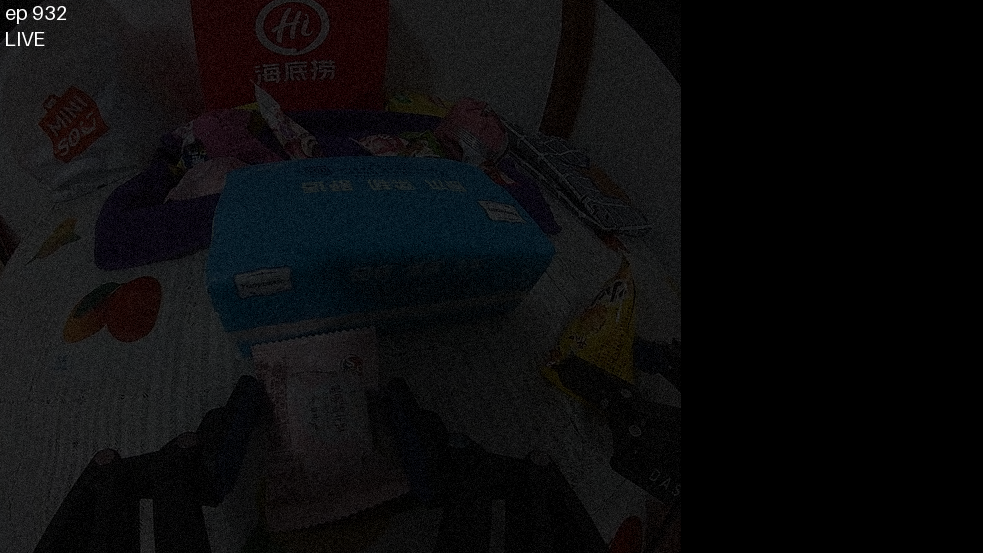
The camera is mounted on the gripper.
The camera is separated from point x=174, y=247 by 6.6 inches.
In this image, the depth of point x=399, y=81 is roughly 16.4 inches.
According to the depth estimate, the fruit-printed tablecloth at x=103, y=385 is 4.3 inches from the camera.
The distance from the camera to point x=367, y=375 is 4.4 inches.
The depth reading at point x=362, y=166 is 5.4 inches.
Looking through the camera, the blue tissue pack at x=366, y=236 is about 4.0 inches away.
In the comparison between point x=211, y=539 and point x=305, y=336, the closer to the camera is point x=211, y=539.
